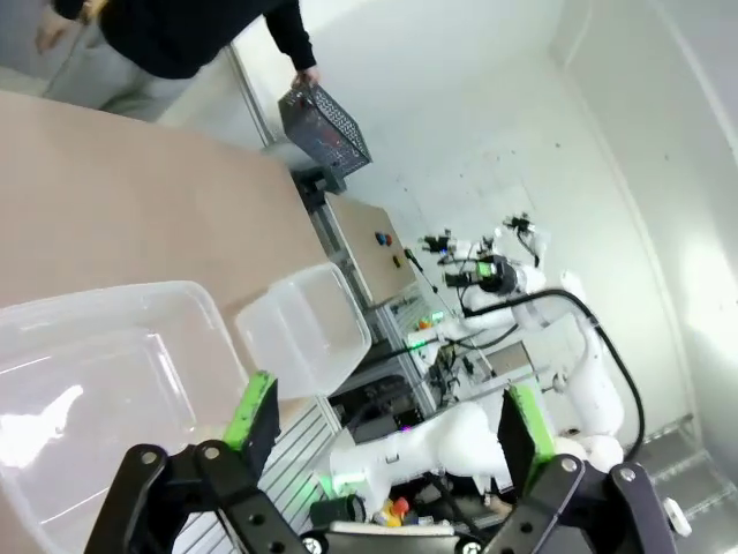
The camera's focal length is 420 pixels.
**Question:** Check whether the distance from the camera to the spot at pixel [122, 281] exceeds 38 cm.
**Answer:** yep

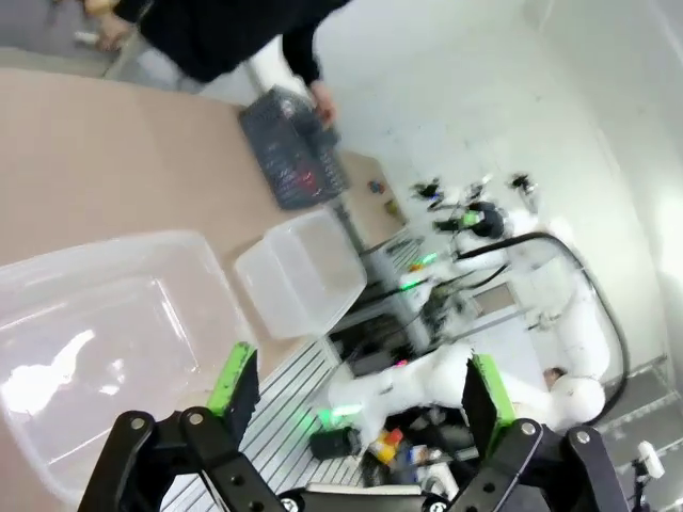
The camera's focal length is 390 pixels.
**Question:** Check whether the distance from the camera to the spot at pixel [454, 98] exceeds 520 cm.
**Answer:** nope

